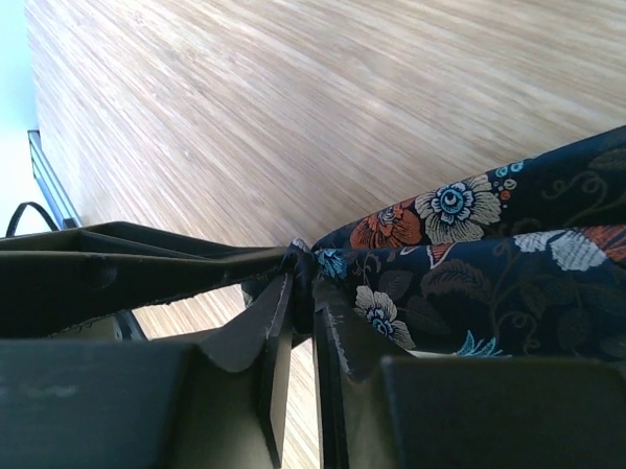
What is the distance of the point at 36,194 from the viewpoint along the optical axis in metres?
0.655

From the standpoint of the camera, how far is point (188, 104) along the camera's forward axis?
21.2cm

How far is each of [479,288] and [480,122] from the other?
4.1 centimetres

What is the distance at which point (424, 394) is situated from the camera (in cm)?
3.7

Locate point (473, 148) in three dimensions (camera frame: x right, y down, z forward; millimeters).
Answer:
(41, -22, 104)

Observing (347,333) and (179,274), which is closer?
(347,333)

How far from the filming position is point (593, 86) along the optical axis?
0.270 ft

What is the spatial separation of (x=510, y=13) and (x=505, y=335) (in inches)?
2.84

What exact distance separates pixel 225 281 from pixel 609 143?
0.338ft

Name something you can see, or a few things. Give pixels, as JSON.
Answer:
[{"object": "tie", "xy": [474, 265]}]

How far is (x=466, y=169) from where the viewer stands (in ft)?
0.349

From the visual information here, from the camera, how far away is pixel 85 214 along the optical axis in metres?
0.443

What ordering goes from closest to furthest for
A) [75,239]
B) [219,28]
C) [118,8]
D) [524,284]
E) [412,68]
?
[524,284] → [412,68] → [75,239] → [219,28] → [118,8]

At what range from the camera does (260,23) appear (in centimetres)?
15.5

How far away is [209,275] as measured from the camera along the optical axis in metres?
0.124

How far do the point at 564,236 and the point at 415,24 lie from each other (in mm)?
67

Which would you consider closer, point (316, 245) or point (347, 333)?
point (347, 333)

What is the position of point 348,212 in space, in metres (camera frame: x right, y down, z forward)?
(0.012, -0.008, 0.141)
